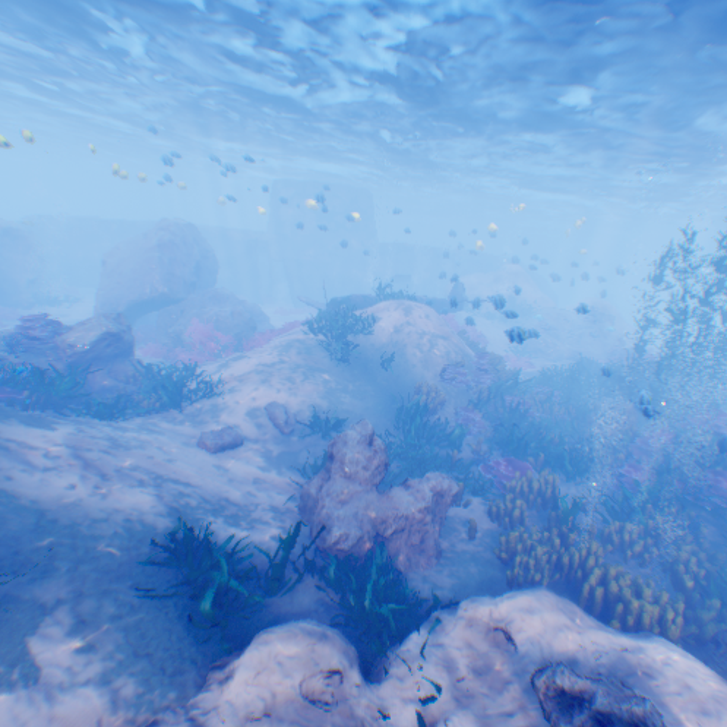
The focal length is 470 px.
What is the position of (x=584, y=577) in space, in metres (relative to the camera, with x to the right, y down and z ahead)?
(4.19, 4.02, 8.73)

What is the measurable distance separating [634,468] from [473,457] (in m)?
4.34

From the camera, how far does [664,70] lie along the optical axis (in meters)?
14.9

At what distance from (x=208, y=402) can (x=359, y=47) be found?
1346 cm

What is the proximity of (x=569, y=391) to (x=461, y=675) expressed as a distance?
1620 cm

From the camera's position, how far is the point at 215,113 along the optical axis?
29.0 metres

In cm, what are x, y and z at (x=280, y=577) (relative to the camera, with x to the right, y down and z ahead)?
(-128, 334, 752)

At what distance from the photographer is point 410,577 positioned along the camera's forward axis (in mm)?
8676

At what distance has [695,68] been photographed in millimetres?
14360

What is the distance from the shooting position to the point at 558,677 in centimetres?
532

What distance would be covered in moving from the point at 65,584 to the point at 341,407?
9512 millimetres

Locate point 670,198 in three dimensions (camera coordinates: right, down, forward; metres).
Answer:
(25.37, -13.62, 36.84)

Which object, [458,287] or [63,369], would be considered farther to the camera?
[458,287]

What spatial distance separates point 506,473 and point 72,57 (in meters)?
26.3

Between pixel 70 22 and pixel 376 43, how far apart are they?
1184 cm

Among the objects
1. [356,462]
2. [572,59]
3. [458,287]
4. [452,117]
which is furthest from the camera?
[458,287]

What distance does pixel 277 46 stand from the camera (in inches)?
686

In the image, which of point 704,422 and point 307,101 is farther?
point 307,101

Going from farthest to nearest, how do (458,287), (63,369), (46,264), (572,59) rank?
(46,264) → (458,287) → (572,59) → (63,369)

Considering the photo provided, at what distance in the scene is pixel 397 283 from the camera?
1632 inches

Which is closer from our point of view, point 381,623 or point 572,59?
point 381,623

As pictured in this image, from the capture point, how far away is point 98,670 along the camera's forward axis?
18.2ft

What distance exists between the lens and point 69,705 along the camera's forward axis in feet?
16.9
